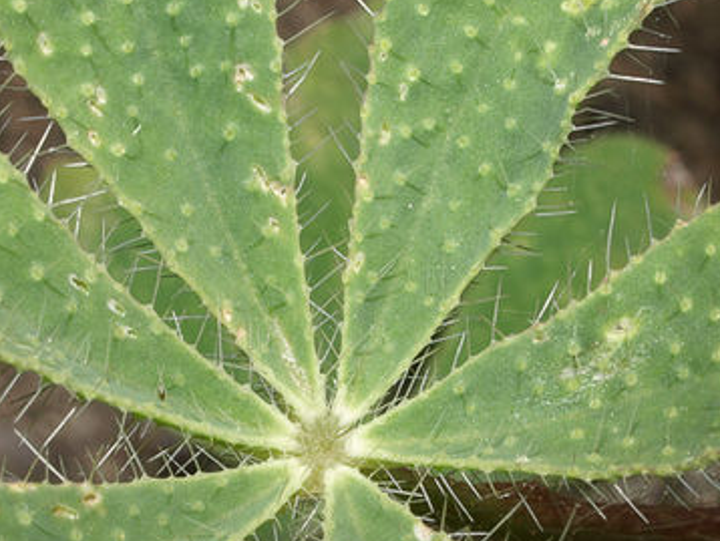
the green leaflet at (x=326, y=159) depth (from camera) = 3.2 inches
